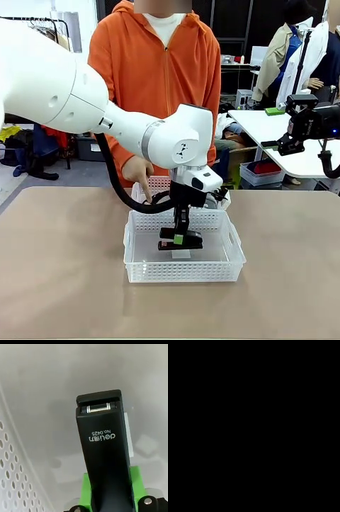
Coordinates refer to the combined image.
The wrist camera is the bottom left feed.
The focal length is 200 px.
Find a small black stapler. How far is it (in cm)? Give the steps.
Pixel: (105, 462)
Endpoints: (86, 469), (129, 462)
Size in pixels = √((129 - 86)² + (469 - 462)²) = 44 px
Physical size ≈ 2.7 cm
Depth = focal length × physical size / size in pixels = 200 × 2.7 / 44 = 12.3 cm
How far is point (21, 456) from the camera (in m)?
0.185
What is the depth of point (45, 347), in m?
0.148
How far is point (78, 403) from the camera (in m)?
0.124
